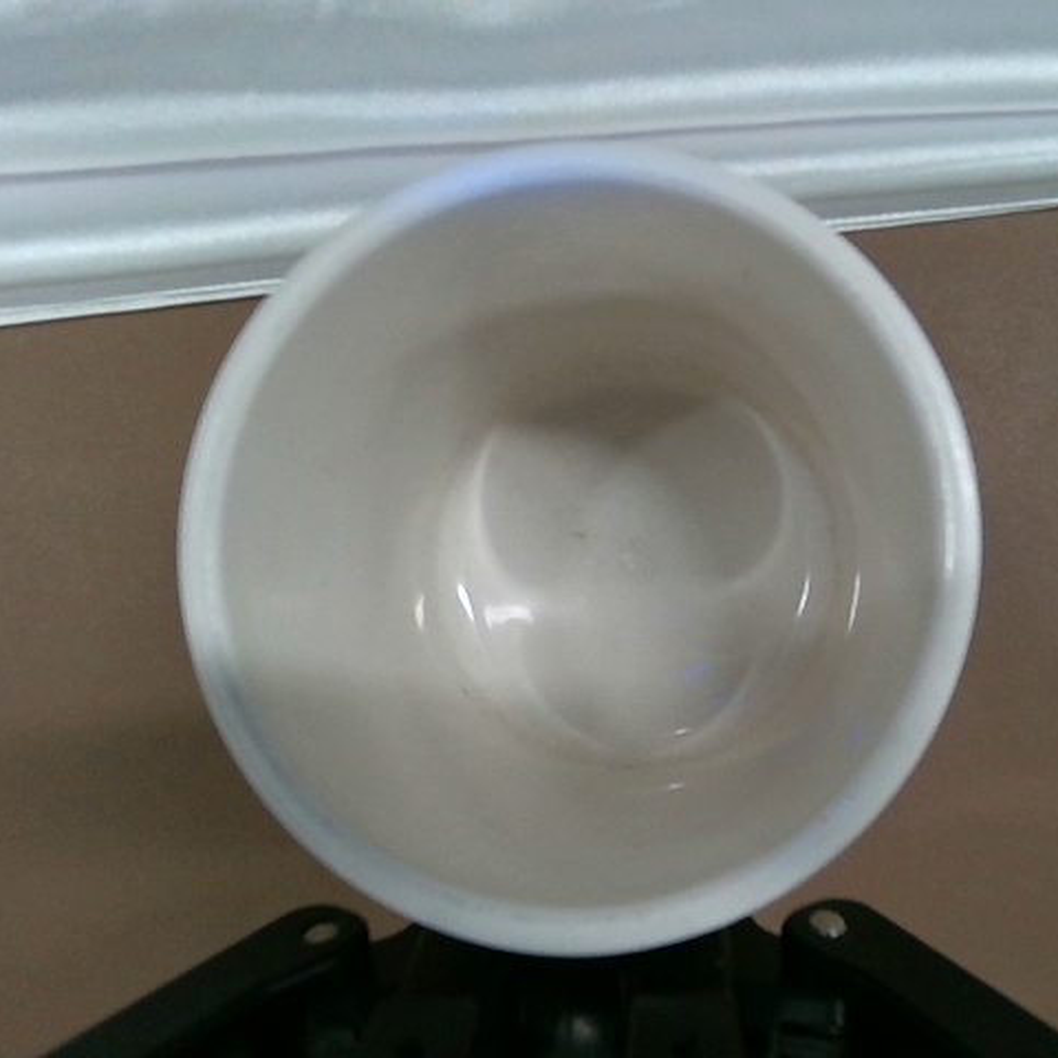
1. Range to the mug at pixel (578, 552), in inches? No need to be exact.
roughly 8 inches
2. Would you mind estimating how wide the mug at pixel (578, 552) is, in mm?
roughly 97 millimetres
